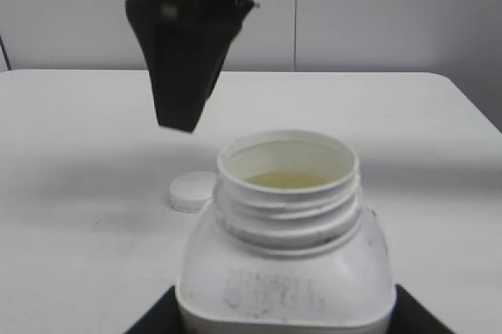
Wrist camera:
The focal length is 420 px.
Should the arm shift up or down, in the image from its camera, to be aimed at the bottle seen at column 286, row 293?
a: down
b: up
b
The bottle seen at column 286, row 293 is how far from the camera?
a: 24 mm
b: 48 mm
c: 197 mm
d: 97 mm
d
